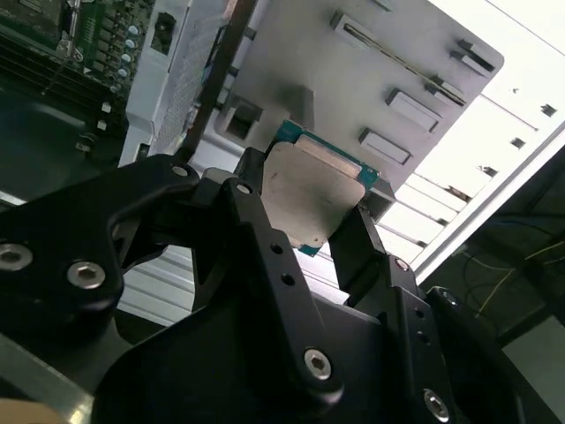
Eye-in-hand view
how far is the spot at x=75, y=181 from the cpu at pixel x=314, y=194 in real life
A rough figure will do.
24 cm
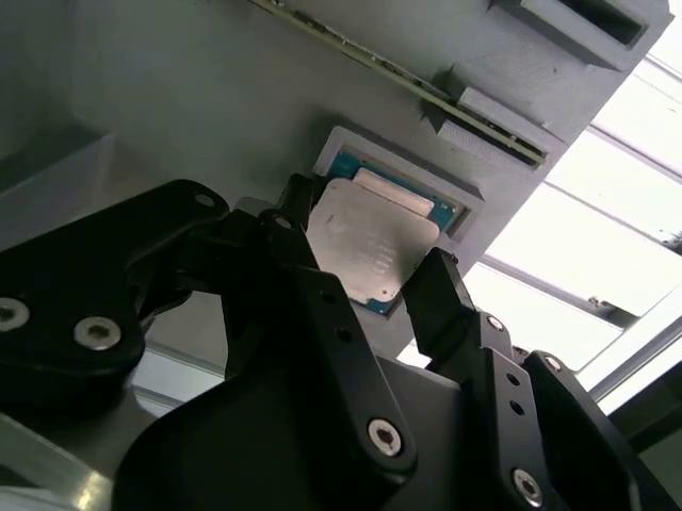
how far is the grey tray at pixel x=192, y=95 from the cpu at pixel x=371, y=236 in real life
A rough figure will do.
8 cm
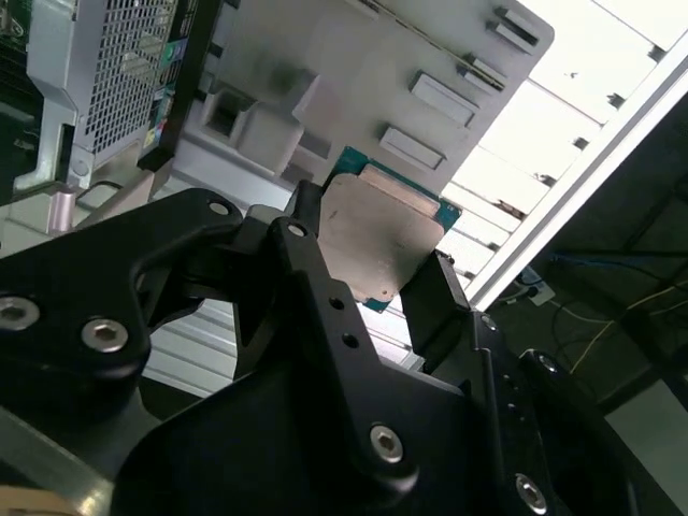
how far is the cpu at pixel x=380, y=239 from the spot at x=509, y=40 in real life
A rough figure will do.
25 cm
